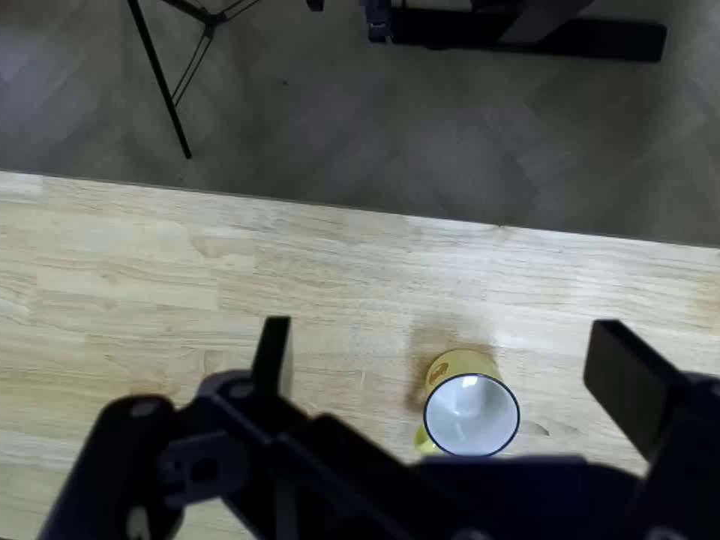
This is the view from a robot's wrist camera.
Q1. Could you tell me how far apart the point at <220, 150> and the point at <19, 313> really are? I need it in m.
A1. around 0.726 m

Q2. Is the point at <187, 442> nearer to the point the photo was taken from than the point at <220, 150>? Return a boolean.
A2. true

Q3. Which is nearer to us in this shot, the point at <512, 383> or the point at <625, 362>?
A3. the point at <625, 362>

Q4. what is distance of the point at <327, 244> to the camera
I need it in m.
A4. around 0.621 m

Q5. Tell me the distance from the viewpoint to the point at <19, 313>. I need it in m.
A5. around 0.670 m

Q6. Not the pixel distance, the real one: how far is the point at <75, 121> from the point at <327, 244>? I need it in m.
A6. around 1.011 m

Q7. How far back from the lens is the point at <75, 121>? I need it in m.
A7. around 1.315 m

